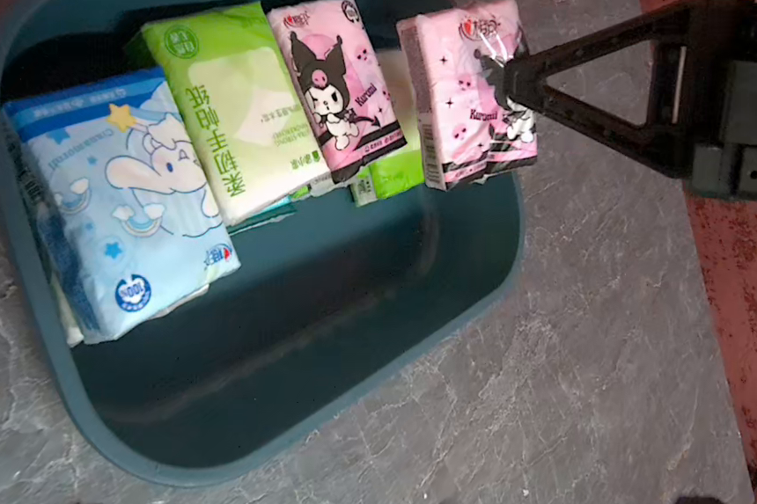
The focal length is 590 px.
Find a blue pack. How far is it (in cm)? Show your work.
Pixel: (135, 241)
Endpoints: (75, 88), (164, 312)
Span in pixels = sqrt((164 - 75)**2 + (312 - 88)**2) = 241 px
Real span ~ 7.2 cm
Distance = focal length * real span / span in pixels = 590 * 7.2 / 241 = 17.6 cm
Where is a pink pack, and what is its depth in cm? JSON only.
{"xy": [318, 29], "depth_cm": 25.9}
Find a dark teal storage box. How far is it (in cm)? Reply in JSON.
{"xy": [188, 399], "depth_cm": 24.7}
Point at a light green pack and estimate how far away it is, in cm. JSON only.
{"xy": [217, 54], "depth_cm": 22.4}
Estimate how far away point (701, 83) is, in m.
0.22
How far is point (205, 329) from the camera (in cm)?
26.1
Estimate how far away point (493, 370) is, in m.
0.39
